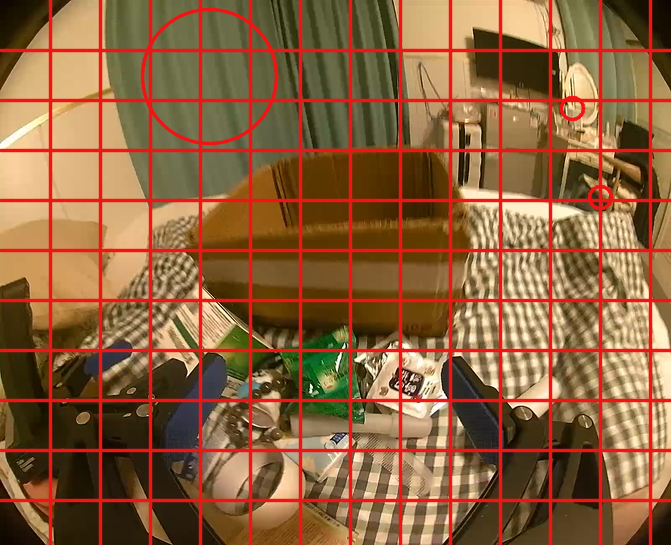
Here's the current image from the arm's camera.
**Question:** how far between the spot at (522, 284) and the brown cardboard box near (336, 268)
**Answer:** Roughly 0.272 m.

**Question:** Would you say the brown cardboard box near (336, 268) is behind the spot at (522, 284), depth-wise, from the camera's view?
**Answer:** Nope.

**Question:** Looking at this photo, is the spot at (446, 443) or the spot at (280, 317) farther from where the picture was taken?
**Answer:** The spot at (280, 317).

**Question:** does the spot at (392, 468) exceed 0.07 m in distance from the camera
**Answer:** Yep.

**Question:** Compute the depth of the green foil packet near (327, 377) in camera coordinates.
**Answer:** Roughly 0.193 m.

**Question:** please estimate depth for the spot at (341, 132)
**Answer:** Roughly 1.917 m.

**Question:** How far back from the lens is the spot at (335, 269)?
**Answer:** Roughly 0.212 m.

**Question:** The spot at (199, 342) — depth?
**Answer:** Roughly 0.206 m.

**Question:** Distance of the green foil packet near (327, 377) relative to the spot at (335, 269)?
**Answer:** Roughly 0.088 m.

